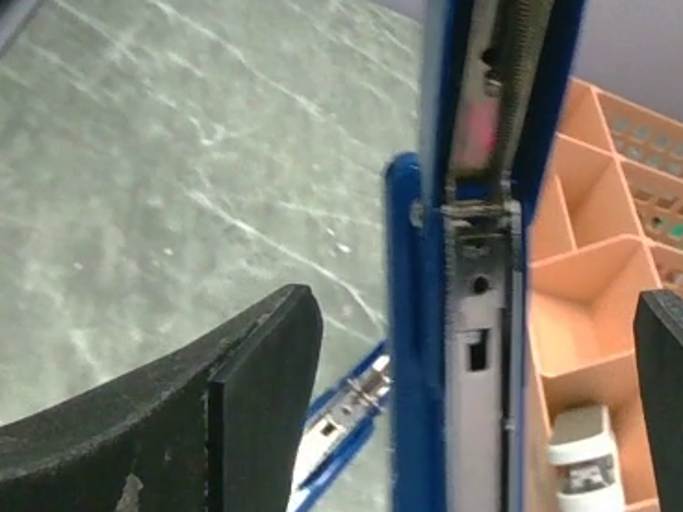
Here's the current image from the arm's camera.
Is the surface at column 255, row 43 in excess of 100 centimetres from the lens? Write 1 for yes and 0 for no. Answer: 0
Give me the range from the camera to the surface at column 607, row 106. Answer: 57.9 centimetres
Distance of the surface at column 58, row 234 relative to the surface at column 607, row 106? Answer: 38.1 centimetres
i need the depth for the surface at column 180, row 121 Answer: 51.2 centimetres
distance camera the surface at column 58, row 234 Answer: 42.6 centimetres
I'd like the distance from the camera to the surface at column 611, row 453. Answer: 34.8 centimetres
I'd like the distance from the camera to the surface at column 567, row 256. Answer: 47.0 centimetres
